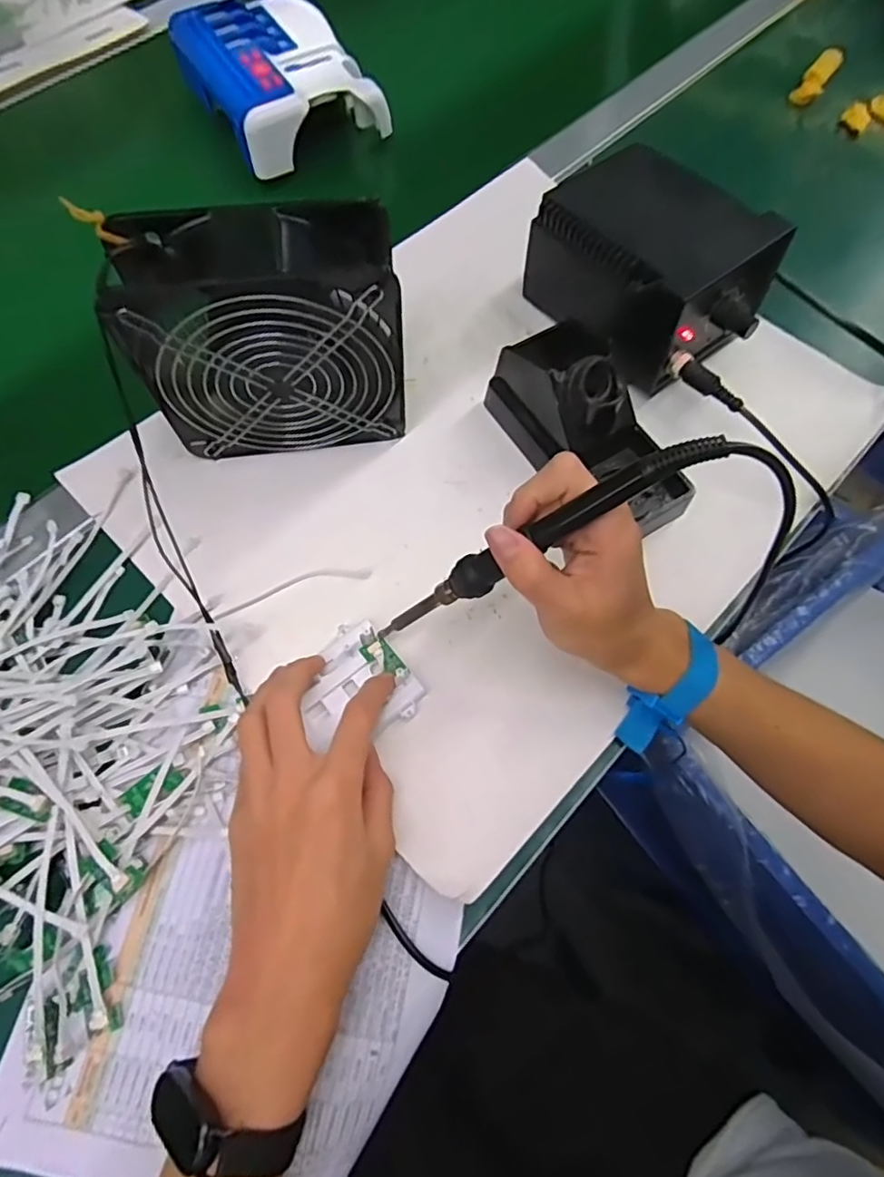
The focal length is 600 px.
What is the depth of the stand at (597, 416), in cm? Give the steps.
Edges: (523, 341), (646, 536)
Real size: about 15.3 cm
Size in pixels = sqrt((646 - 523)^2 + (536 - 341)^2) = 231 px
Depth = focal length * real size / size in pixels = 600 * 15.3 / 231 = 39.7 cm
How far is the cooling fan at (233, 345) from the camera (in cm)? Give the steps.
Edges: (99, 315), (401, 315)
Real size: about 18.8 cm
Size in pixels = 401 - 99 = 302 px
Depth = focal length * real size / size in pixels = 600 * 18.8 / 302 = 37.4 cm
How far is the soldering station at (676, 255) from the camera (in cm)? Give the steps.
Edges: (538, 209), (757, 324)
Real size: about 18.4 cm
Size in pixels = sqrt((757 - 538)^2 + (324 - 209)^2) = 247 px
Depth = focal length * real size / size in pixels = 600 * 18.4 / 247 = 44.7 cm
